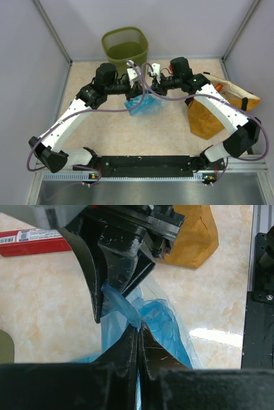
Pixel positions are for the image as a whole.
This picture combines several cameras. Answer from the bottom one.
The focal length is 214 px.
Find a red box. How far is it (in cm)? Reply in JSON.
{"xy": [33, 241], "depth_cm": 51.7}
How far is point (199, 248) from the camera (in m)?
0.506
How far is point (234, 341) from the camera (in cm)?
46.3
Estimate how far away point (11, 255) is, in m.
0.551
